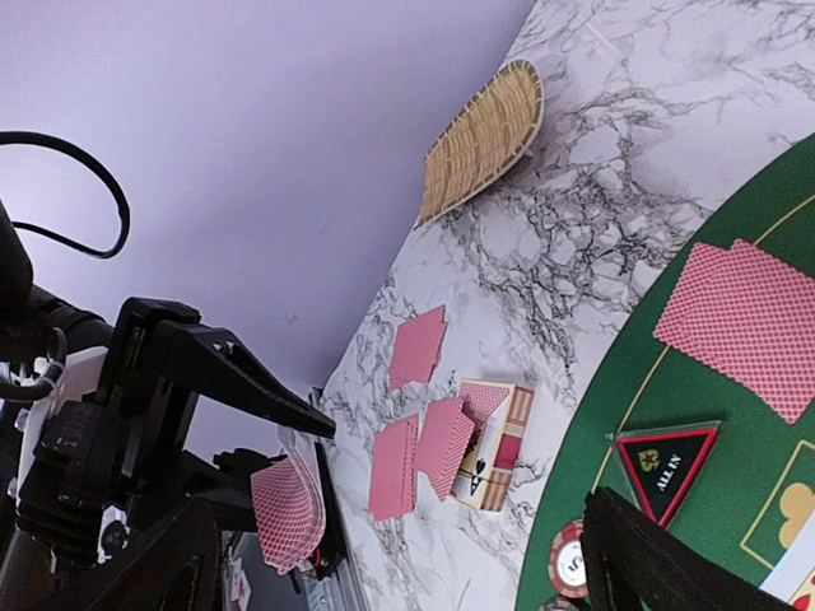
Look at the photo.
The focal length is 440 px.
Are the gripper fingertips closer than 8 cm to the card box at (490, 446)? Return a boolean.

false

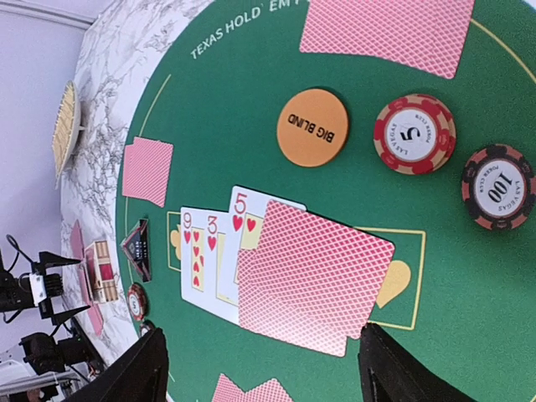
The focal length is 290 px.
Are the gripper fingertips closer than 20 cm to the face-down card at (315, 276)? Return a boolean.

true

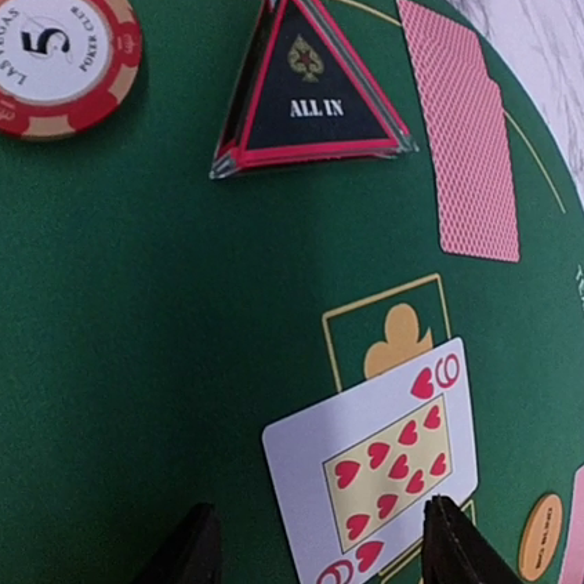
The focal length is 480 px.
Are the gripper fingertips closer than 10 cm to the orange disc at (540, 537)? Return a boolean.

false

